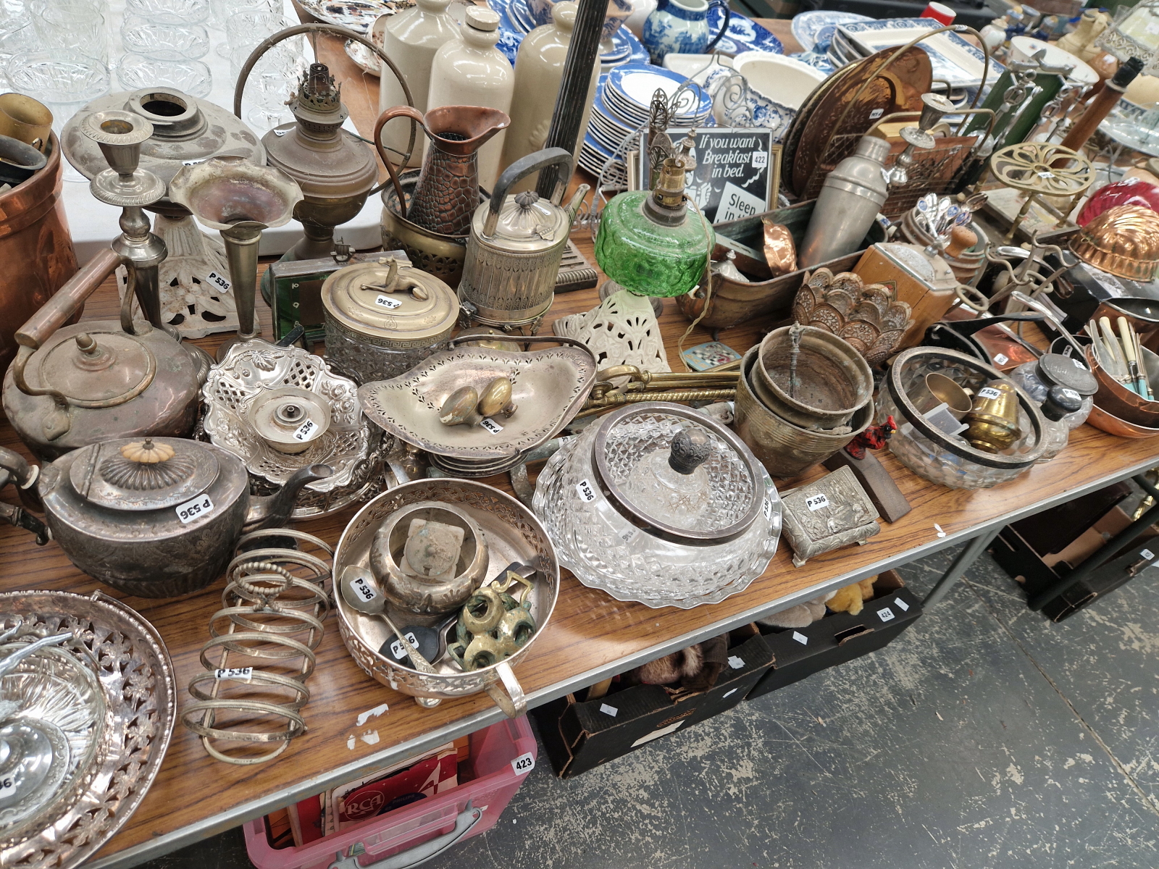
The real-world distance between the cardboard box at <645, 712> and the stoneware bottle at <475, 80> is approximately 85.7 cm.
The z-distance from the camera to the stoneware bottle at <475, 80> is 108.8 cm.
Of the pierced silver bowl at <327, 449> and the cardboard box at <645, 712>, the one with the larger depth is the cardboard box.
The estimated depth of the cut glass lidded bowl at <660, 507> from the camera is 86.4 cm.
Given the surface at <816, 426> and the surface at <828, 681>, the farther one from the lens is the surface at <828, 681>.
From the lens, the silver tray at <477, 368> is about 91.9 cm away.
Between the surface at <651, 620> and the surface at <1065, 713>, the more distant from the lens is the surface at <1065, 713>.
